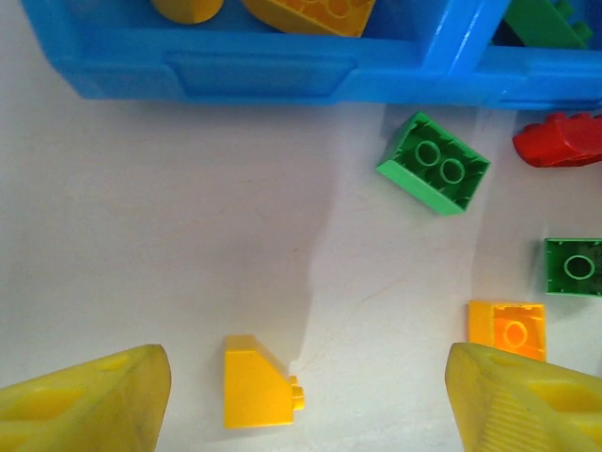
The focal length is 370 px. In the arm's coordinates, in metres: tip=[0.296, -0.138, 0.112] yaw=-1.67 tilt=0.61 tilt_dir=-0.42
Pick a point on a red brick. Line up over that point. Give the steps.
Red brick: at (563, 140)
Where the gripper would land: (267, 318)
Error right in the image ≈ 0.152 m
Error up in the image ≈ 0.089 m
Image right, in the arm's axes = (cos(yaw), sin(yaw)) = (cos(-1.67), sin(-1.67)) = (-0.099, -0.995)
Image up, in the arm's axes = (-sin(yaw), cos(yaw)) = (0.995, -0.099)
Move = error right × image right + error up × image up = 0.152 × (-0.099, -0.995) + 0.089 × (0.995, -0.099) = (0.074, -0.160) m
Goal = tip + move = (0.296, -0.138) + (0.074, -0.160) = (0.370, -0.298) m
Distance to move = √(0.074² + (-0.160)²) = 0.176 m
Lined up to begin with (within 0.02 m)? 0.176 ≥ 0.02, so no
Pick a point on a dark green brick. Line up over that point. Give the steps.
Dark green brick: at (574, 266)
Where the gripper would land: (267, 318)
Error right in the image ≈ 0.168 m
Error up in the image ≈ 0.024 m
Image right, in the arm's axes = (cos(yaw), sin(yaw)) = (cos(-1.67), sin(-1.67)) = (-0.099, -0.995)
Image up, in the arm's axes = (-sin(yaw), cos(yaw)) = (0.995, -0.099)
Move = error right × image right + error up × image up = 0.168 × (-0.099, -0.995) + 0.024 × (0.995, -0.099) = (0.007, -0.170) m
Goal = tip + move = (0.296, -0.138) + (0.007, -0.170) = (0.303, -0.308) m
Distance to move = √(0.007² + (-0.170)²) = 0.170 m
Lined up to begin with (within 0.02 m)? 0.170 ≥ 0.02, so no
